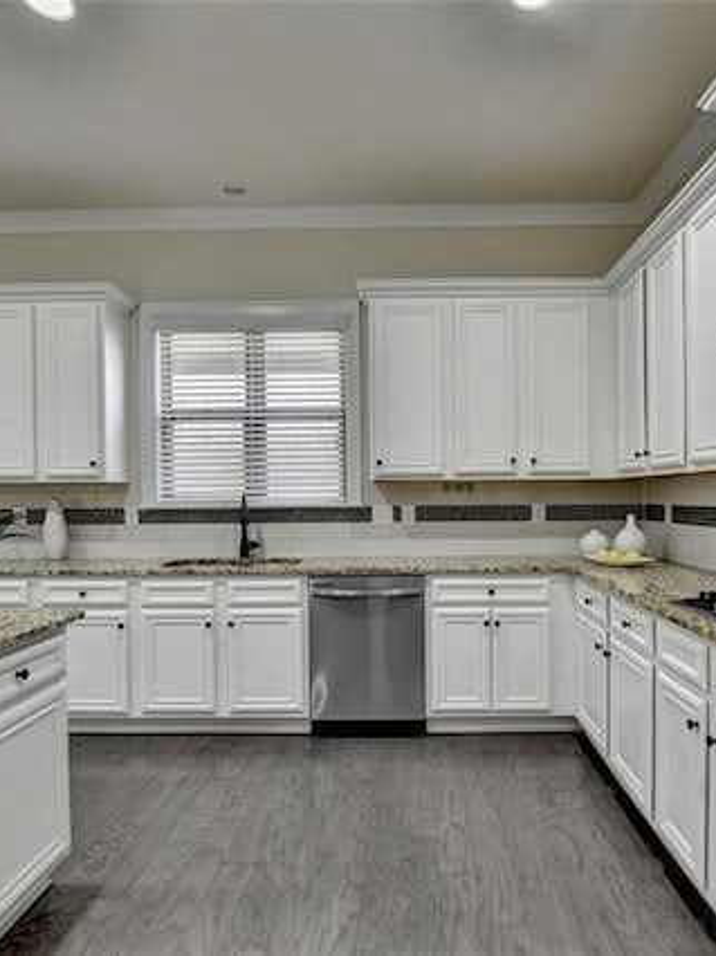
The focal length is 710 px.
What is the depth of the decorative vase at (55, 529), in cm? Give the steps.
Edge pixels: (55, 499), (54, 561)
Physical span ~ 36.0 cm
Apparent span = sqrt((55 - 54)**2 + (561 - 499)**2) = 62 px
Depth = focal length * physical span / apparent span = 710 * 36.0 / 62 = 412.3 cm
